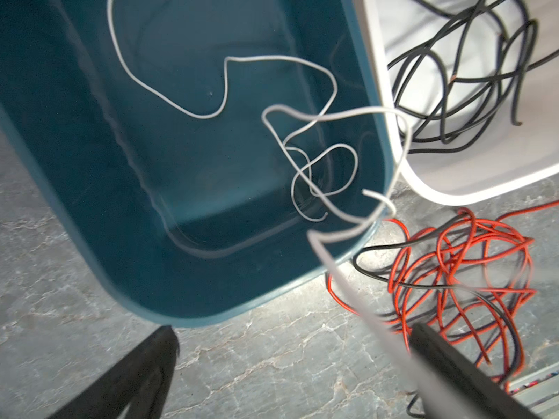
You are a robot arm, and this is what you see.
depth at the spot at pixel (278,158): 18.1 cm
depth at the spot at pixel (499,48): 18.4 cm
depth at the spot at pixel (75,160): 12.9 cm
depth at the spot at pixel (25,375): 19.5 cm
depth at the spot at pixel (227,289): 14.8 cm
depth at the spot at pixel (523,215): 22.2 cm
